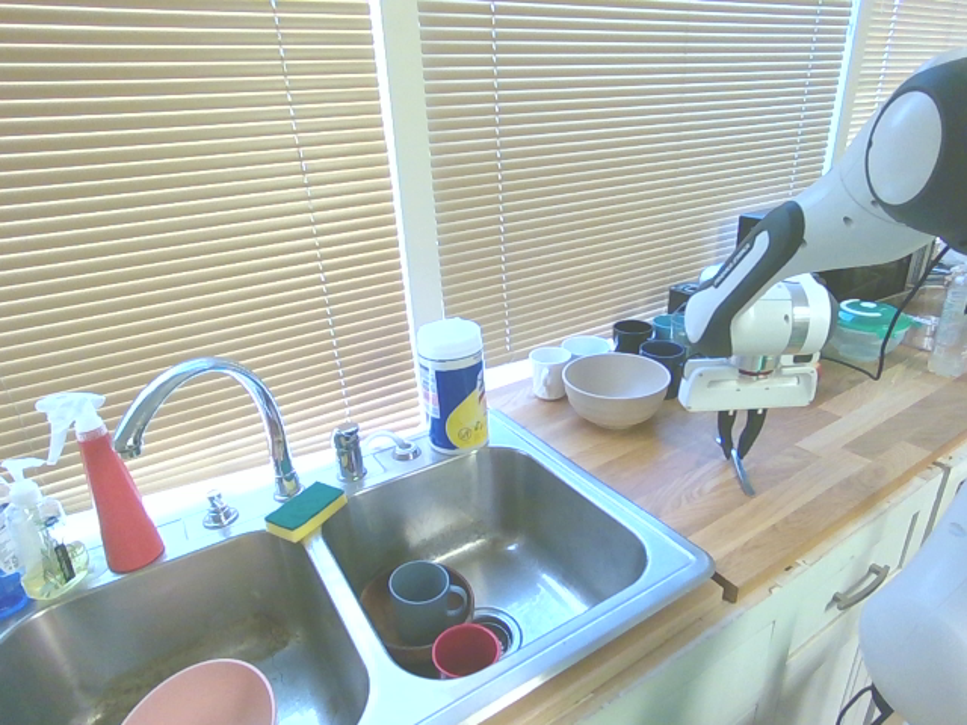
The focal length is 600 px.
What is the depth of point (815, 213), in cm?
56.4
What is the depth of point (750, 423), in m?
0.926
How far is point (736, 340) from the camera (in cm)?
72.9
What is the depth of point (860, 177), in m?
0.509
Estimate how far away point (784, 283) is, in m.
0.742
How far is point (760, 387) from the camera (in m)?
0.886
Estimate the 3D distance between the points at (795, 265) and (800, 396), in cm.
37.2
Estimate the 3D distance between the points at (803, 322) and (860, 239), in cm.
19.2
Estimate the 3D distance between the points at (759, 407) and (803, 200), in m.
0.414
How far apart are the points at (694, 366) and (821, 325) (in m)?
0.195
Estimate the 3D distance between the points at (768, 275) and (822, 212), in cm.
8.4
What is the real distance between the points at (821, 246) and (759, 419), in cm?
41.5
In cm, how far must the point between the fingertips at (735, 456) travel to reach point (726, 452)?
2.9
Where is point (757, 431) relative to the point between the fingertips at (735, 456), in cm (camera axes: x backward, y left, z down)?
3.2, -2.2, -4.5
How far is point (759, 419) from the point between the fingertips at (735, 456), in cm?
7.9
